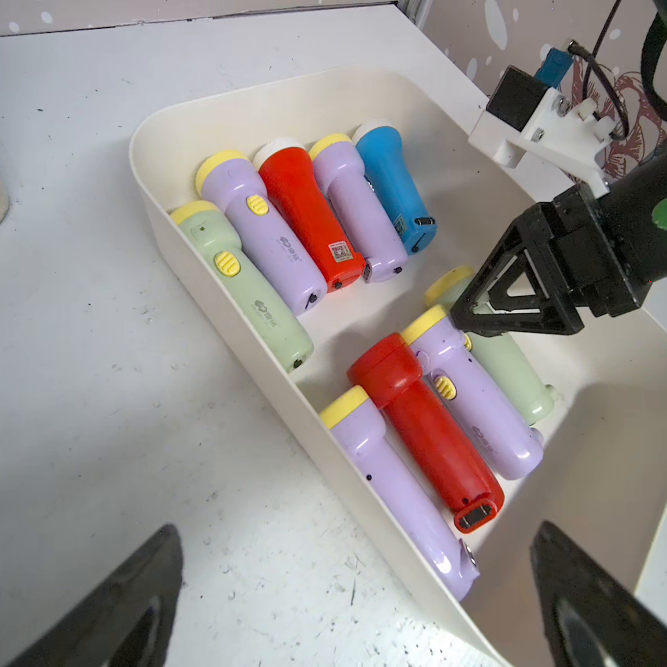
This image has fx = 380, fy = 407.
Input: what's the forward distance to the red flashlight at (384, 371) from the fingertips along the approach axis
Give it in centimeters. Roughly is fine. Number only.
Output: 14
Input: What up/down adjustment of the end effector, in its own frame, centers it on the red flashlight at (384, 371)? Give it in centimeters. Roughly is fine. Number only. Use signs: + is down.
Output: 4
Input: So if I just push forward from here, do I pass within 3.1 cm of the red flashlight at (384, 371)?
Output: Nope.
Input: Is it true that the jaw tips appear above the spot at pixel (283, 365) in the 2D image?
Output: Nope.
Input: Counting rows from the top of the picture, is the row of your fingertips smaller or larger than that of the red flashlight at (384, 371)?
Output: Larger.
